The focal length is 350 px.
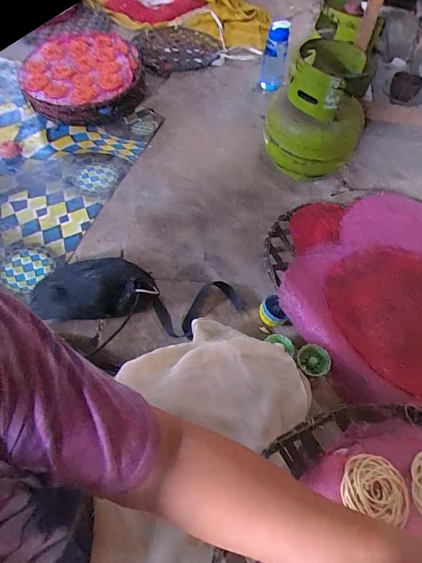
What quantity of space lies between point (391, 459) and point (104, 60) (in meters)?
1.42

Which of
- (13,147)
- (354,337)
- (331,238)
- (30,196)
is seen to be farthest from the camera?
(13,147)

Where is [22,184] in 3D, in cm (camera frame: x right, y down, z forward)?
(-55.1, -28.3, 101.5)

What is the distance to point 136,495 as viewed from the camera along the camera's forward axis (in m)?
0.29

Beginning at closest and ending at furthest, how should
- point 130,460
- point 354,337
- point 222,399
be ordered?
point 130,460 < point 222,399 < point 354,337

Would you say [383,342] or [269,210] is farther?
[269,210]

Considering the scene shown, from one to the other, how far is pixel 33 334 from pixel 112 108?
1116 millimetres

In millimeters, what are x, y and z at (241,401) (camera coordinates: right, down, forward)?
(43, 172, 495)

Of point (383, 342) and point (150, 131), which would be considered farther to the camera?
point (150, 131)

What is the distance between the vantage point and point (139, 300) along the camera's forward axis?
71.8 centimetres

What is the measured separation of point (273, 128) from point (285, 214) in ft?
0.91

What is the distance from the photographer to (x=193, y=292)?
808 mm

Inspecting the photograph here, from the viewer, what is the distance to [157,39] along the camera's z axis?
1.68 metres

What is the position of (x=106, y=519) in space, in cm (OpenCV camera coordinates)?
(-10.6, 24.3, 35.4)

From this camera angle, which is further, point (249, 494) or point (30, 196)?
point (30, 196)

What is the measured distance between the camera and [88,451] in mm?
247

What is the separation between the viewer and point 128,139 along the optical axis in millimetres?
1127

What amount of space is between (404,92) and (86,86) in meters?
1.01

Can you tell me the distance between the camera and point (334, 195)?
1012 mm

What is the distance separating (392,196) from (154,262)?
2.366 ft

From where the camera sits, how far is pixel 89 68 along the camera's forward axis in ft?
3.97

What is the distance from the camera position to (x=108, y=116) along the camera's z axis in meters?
1.17

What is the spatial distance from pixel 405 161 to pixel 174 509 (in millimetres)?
1271
